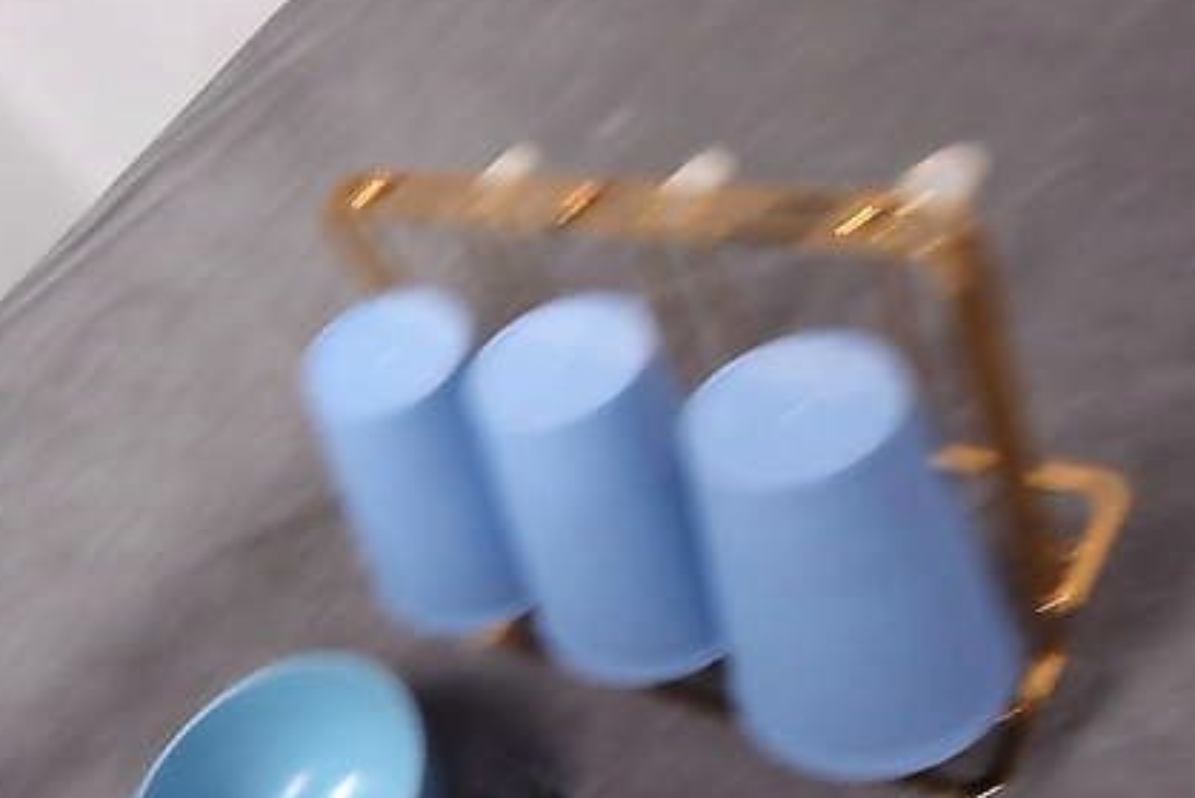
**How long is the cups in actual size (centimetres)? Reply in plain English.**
12.3 cm end to end.

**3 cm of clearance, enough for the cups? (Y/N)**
N

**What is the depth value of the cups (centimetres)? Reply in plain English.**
About 32.4 cm.

